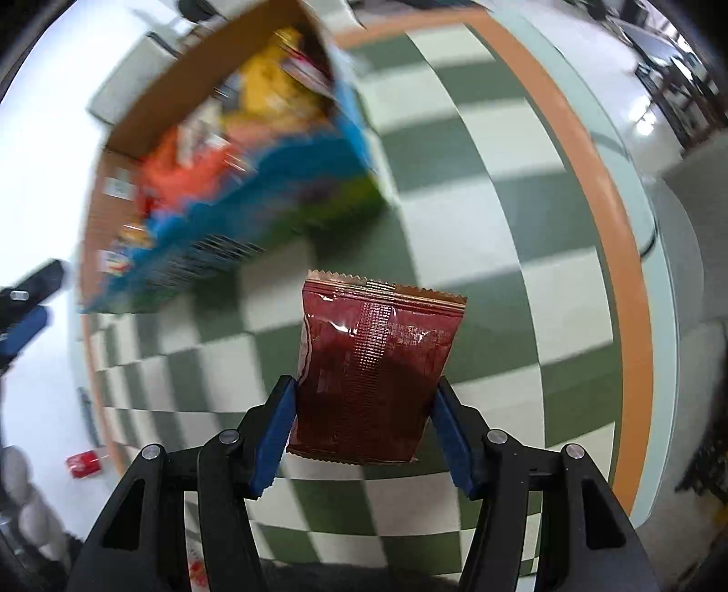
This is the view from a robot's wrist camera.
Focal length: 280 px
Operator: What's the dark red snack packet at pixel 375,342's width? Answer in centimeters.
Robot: 5.5 cm.
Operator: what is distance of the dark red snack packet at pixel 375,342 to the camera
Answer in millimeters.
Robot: 103 mm.
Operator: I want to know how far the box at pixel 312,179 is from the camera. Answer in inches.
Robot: 6.0 in.
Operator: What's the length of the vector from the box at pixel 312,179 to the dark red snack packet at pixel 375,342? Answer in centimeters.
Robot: 10.7 cm.
